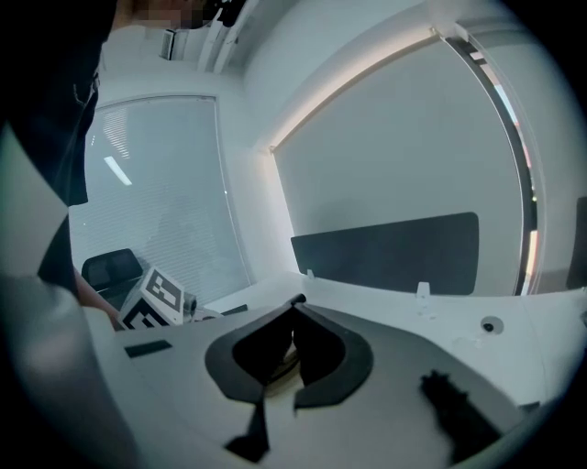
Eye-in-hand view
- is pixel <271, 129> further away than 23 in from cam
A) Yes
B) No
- A)
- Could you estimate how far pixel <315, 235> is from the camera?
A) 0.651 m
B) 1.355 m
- A)
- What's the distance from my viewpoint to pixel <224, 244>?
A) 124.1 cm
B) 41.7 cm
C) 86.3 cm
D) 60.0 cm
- C)
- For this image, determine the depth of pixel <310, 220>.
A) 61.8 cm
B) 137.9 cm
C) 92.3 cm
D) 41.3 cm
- C)
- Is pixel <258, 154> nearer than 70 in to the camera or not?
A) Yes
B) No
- A)
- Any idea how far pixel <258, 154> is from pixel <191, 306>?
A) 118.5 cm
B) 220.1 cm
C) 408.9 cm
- A)
